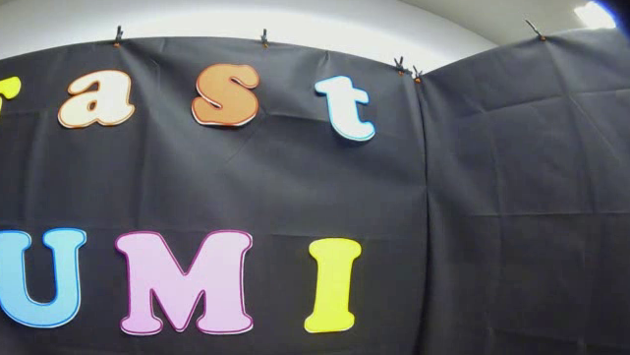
the point at (85, 207) distance from viewpoint: 28.7 inches.
the point at (297, 119) camera depth: 40.2 inches.
the point at (68, 285) range from camera: 25.4 inches.
farthest of the point at (146, 188) and the point at (300, 22): The point at (300, 22).
